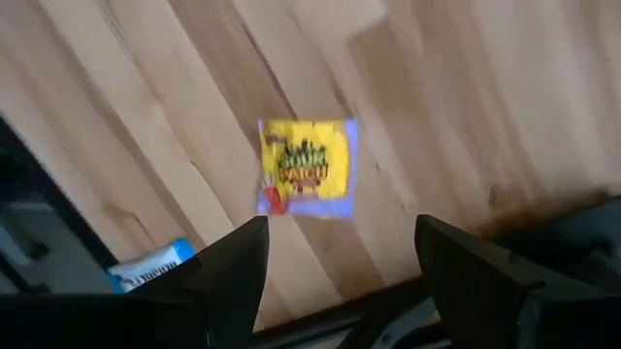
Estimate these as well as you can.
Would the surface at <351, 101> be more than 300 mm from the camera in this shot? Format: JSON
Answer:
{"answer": false}
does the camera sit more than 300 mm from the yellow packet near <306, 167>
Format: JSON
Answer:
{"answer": false}
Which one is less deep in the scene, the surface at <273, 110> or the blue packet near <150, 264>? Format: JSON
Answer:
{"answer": "surface at <273, 110>"}
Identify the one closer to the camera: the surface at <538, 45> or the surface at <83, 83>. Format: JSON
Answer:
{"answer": "surface at <538, 45>"}
